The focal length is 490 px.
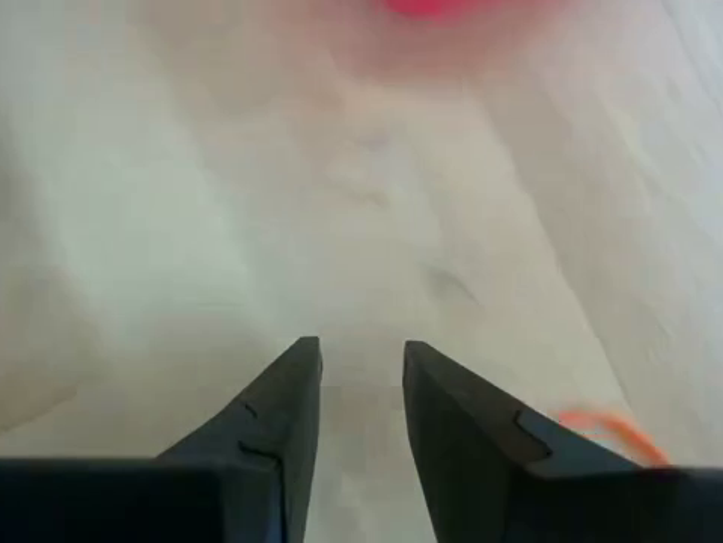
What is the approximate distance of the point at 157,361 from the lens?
128 millimetres

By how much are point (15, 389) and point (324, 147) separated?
0.357 ft

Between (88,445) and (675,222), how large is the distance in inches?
8.14

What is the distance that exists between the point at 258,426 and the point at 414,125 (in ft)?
0.404

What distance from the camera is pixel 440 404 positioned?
8.2 cm

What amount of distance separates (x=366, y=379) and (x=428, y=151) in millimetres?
76

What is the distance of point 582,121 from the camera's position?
0.599ft

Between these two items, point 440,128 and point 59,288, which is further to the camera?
point 440,128

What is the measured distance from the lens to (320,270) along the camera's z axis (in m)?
0.145

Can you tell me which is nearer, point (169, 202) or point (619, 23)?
point (169, 202)

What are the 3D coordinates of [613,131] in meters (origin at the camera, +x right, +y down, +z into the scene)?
(0.092, -0.051, 0.186)

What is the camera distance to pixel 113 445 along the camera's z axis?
0.400 feet

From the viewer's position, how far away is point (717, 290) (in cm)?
18.8

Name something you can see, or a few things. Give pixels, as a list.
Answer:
- orange rubber band (607, 432)

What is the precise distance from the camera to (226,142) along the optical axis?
5.63 inches

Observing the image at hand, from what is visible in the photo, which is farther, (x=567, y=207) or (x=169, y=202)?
(x=567, y=207)

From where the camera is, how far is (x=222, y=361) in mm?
133

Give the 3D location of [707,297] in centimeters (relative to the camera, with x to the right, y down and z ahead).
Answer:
(12.4, 1.0, 18.6)
